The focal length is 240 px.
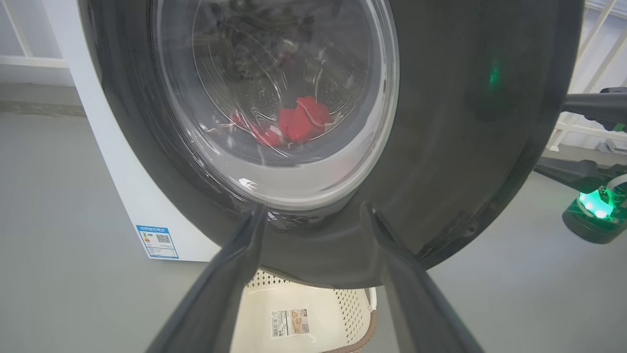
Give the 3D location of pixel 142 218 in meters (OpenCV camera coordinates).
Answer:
(-0.350, 0.097, 0.494)

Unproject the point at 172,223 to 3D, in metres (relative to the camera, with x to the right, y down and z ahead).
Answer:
(-0.290, 0.108, 0.500)

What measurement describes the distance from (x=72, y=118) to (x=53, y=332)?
83.1 cm

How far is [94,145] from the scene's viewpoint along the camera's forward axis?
821 mm

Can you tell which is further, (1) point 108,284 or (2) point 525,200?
(2) point 525,200

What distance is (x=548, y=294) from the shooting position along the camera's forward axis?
602 millimetres

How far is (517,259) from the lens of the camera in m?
0.693

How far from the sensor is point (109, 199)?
68.8cm

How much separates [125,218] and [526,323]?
1.055 meters

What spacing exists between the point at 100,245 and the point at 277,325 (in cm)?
49.2

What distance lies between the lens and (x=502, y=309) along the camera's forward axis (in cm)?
56.4

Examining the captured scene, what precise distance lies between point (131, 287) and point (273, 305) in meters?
0.322

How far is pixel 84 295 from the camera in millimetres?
491

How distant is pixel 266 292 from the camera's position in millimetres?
546

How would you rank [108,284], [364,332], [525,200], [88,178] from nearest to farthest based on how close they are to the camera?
[364,332] < [108,284] < [88,178] < [525,200]

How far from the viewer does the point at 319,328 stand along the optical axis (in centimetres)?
49.1

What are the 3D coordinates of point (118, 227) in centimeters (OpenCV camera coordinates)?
(-52.2, 14.9, 63.8)

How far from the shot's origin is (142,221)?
1.632ft

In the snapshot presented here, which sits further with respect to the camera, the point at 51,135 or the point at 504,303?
the point at 51,135

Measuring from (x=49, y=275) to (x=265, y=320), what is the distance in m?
0.501

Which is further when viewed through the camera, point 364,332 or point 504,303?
point 504,303

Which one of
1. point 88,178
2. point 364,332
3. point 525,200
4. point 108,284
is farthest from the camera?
point 525,200

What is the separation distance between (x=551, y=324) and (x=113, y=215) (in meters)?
1.164
